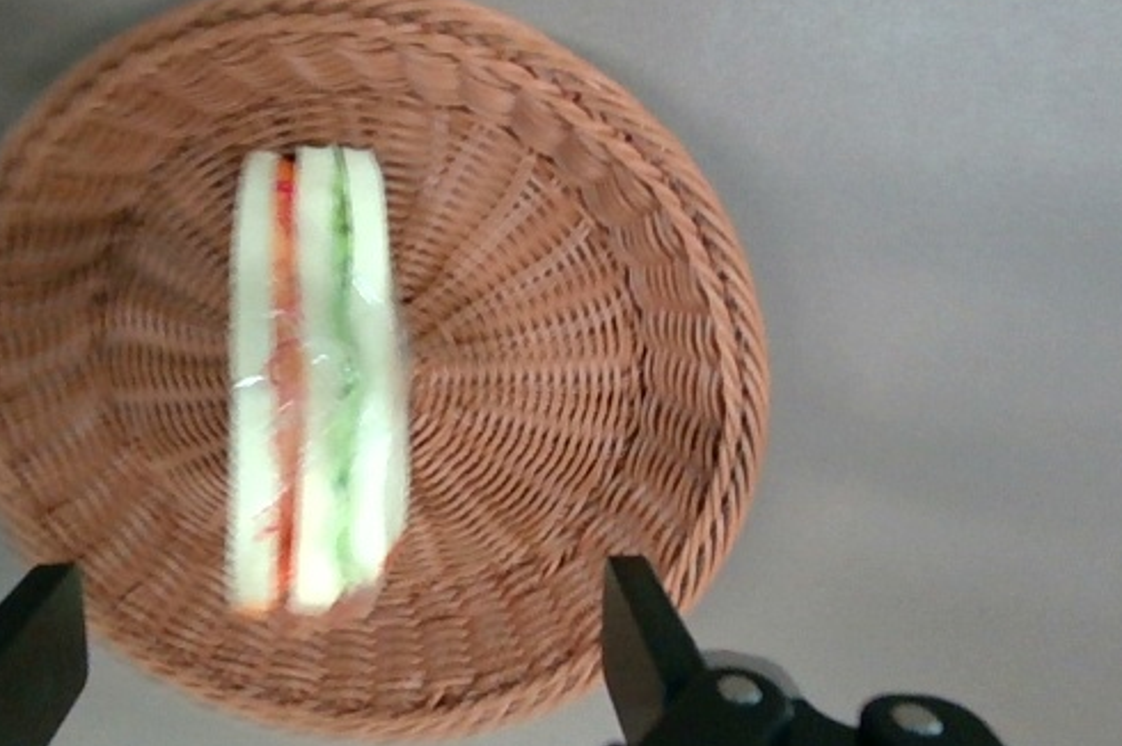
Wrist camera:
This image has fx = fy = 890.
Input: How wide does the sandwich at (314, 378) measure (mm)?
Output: I'd put it at 56 millimeters.
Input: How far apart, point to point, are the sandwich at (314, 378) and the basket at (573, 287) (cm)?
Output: Looks like 10.9 centimeters.
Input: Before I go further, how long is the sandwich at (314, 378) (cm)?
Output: It's about 15.3 centimeters long.
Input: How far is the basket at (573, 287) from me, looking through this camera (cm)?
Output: About 33.6 centimeters from the camera.
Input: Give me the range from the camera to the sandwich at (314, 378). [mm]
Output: The sandwich at (314, 378) sits about 278 millimeters away.
